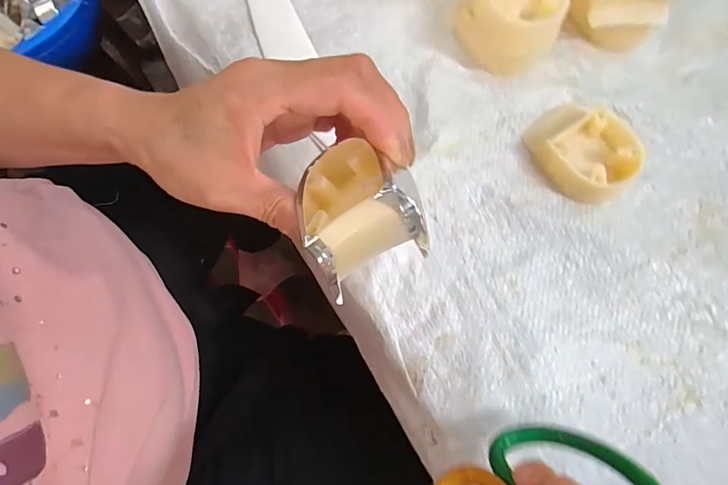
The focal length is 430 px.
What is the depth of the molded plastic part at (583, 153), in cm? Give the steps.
Edge pixels: (548, 111), (617, 193)
Actual span ≈ 6.7 cm
Apparent span = sqrt((617 - 548)^2 + (193 - 111)^2) = 107 px
Distance = focal length * actual span / apparent span = 430 * 6.7 / 107 = 26.9 cm
